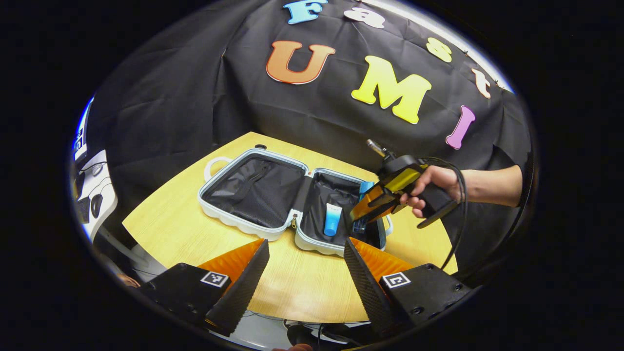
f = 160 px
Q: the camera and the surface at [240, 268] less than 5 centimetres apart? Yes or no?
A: No
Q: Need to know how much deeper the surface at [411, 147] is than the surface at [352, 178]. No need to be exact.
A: Roughly 13 centimetres
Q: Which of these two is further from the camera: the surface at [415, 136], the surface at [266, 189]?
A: The surface at [415, 136]
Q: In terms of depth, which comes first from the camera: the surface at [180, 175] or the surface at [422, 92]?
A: The surface at [180, 175]
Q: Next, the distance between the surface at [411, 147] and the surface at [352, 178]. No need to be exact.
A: Roughly 42 centimetres
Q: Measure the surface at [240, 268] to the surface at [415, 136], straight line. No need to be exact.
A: Roughly 82 centimetres
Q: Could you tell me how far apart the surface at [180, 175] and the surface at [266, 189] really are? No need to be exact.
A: Roughly 29 centimetres
